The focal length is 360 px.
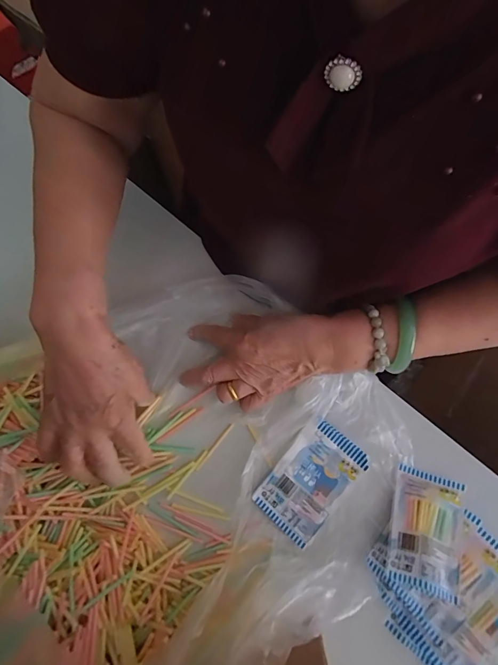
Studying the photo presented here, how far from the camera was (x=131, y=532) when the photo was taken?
354mm

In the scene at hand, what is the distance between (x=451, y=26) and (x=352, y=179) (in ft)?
0.271

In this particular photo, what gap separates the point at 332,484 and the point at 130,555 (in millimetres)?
208

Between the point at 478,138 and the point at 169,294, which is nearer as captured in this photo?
the point at 478,138

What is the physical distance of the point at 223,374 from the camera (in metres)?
0.365

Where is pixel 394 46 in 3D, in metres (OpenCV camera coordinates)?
(0.071, -0.139, 0.175)

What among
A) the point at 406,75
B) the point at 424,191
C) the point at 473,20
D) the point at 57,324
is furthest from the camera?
the point at 57,324

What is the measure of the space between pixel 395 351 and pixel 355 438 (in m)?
0.106

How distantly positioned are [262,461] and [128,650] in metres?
0.191

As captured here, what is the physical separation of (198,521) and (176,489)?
0.039 m

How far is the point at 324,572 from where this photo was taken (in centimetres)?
30.7

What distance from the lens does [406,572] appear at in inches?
12.64

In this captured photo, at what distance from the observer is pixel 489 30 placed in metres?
0.163

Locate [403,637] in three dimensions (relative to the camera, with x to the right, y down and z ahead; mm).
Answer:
(144, 283, 334)

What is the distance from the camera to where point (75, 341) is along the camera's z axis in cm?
29.6

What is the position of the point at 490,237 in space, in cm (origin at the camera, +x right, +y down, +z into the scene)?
(15.6, -6.1, 23.3)

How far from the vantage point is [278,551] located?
356 mm

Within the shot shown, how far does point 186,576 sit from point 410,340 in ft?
1.007

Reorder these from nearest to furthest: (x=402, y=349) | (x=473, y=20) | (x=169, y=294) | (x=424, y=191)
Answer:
(x=473, y=20) < (x=424, y=191) < (x=402, y=349) < (x=169, y=294)

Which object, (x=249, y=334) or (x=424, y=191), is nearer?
(x=424, y=191)

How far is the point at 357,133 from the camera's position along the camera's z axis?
0.211 m

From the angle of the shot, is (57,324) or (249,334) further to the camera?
(249,334)

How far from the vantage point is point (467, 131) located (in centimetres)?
19.0
